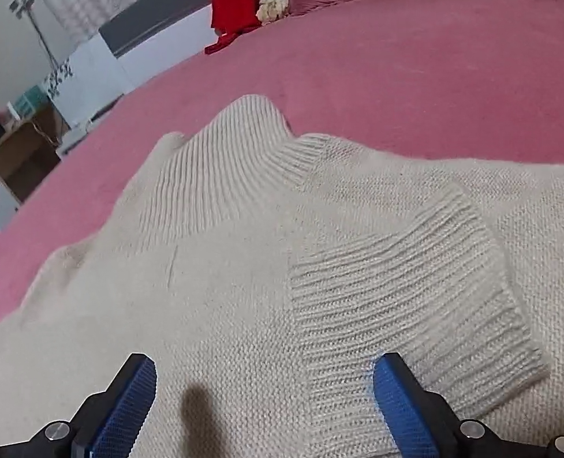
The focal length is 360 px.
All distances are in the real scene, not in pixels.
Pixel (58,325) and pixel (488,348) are 11 inches apart.
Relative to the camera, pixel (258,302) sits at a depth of 6 inches.
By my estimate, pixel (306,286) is 6 inches from the camera.
